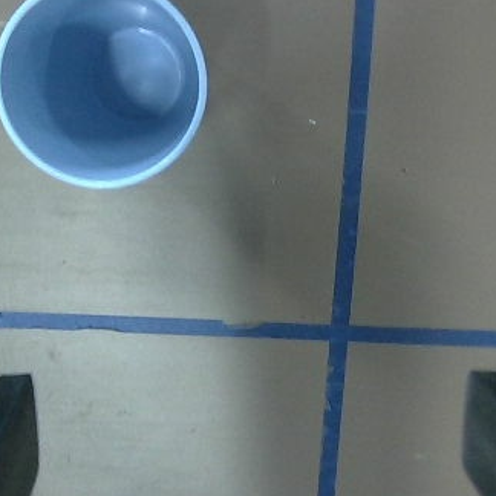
aligned with the cup within 40 mm?
nope
